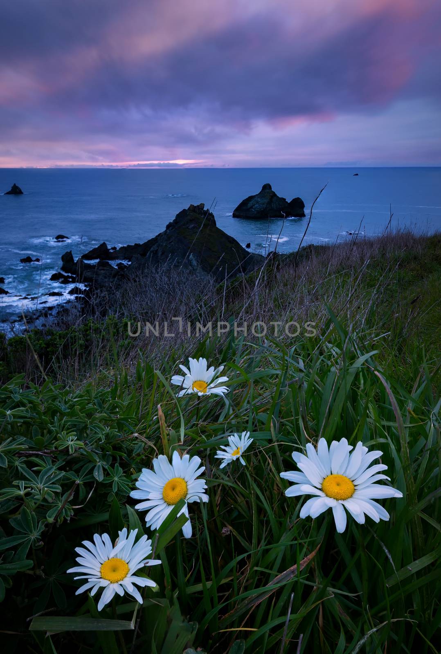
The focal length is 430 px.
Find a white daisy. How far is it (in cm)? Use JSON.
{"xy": [340, 482], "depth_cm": 25.1}
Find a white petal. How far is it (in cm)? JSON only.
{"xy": [377, 492], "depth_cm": 24.4}
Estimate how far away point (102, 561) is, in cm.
24.5
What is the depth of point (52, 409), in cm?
31.2
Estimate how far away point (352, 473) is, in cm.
25.4
